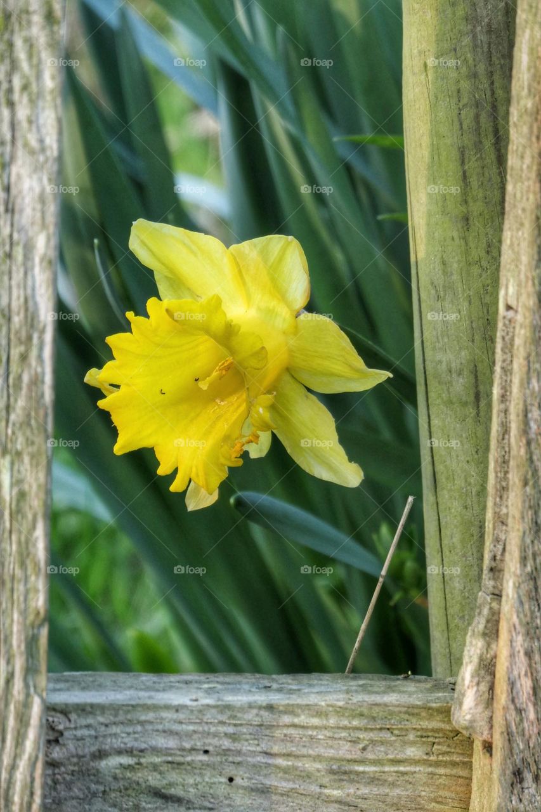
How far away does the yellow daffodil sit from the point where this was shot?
Maybe 34.4 cm.

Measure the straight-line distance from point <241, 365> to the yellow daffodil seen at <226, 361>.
Around 0.9 cm.

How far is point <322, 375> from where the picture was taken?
The camera is 34.3 cm from point <322, 375>.

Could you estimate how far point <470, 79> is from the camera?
It's about 30.4 cm away.

